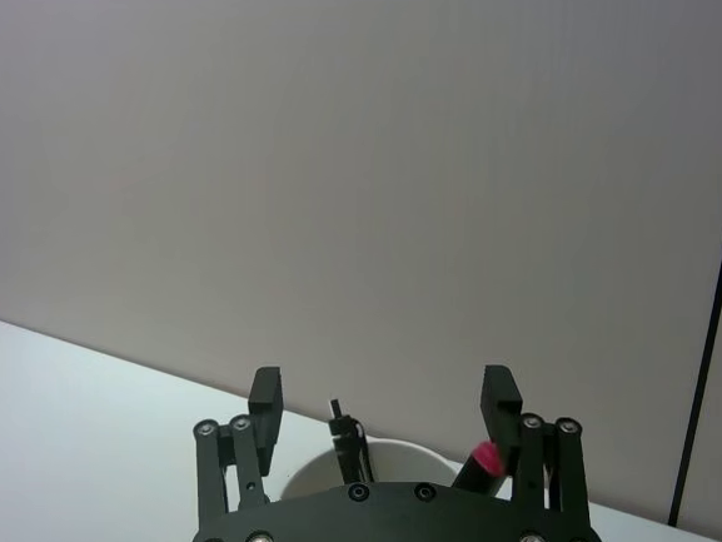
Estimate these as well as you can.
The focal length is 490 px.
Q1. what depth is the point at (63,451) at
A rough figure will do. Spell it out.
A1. forty-three centimetres

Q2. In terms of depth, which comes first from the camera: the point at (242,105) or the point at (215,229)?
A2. the point at (242,105)

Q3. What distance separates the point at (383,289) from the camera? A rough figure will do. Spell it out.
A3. thirty-eight centimetres

